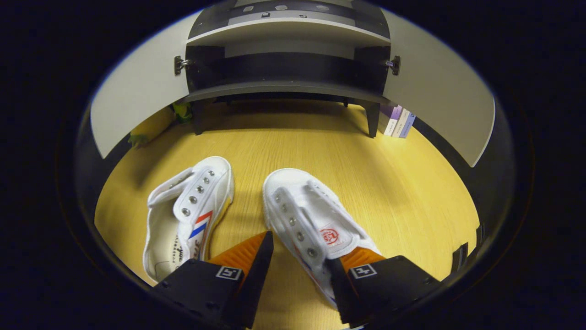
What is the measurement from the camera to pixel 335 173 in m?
0.248

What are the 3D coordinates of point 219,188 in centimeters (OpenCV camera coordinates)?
(-9.4, 2.9, 16.8)

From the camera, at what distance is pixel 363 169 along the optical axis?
0.846 ft

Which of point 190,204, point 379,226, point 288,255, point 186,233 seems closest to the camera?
point 186,233

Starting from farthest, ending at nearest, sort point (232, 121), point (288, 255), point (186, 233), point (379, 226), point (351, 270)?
point (232, 121) → point (379, 226) → point (288, 255) → point (186, 233) → point (351, 270)

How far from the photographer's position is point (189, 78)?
0.728ft

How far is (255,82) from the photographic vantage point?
0.914 feet

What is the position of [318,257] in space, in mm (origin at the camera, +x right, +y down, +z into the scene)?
(20, 81, 96)

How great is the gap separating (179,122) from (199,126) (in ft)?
0.468

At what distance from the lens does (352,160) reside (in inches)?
10.93

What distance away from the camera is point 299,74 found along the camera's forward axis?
1.484 feet

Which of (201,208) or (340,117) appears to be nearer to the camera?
(201,208)

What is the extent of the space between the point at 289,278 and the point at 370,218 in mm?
145

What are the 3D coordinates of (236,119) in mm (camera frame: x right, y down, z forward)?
(-170, -164, 390)

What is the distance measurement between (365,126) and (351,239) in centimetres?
40.3

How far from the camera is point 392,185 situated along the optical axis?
231mm

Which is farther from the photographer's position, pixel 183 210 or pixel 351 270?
pixel 183 210

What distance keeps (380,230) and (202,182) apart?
248 millimetres

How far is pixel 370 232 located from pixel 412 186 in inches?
6.55

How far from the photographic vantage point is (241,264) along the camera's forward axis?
0.262ft

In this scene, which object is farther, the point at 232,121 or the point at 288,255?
the point at 232,121

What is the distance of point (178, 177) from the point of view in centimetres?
13.8

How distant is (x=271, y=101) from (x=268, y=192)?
49.1 cm
